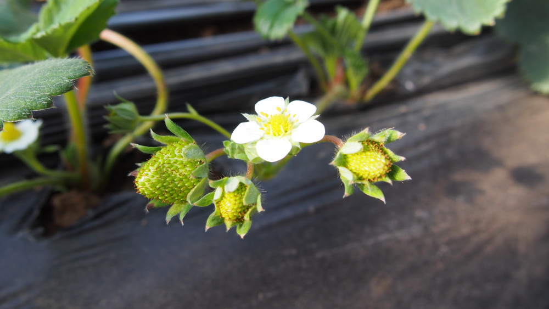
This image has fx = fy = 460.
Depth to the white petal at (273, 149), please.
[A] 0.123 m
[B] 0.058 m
[A] 0.123 m
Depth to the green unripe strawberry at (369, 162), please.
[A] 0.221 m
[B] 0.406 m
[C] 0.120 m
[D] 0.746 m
[C] 0.120 m
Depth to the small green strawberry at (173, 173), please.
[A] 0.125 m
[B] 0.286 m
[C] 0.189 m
[A] 0.125 m
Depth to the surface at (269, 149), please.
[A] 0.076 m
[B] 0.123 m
[B] 0.123 m
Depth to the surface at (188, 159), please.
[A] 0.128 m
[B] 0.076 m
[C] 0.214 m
[A] 0.128 m
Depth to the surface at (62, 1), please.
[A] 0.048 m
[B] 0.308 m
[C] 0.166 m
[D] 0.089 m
[C] 0.166 m
